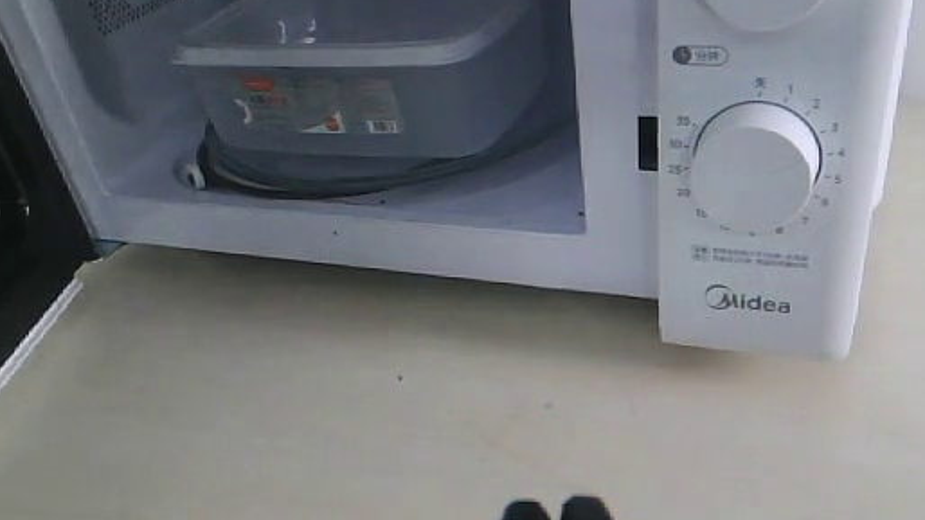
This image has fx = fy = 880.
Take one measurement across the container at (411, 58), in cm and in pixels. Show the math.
Real span: about 18.8 cm
Edges: (190, 70), (544, 57)
Span in the image = sqrt((544 - 190)^2 + (70 - 57)^2) = 354 px
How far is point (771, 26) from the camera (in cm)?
28.4
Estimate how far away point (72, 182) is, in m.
0.484
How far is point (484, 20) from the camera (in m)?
0.440
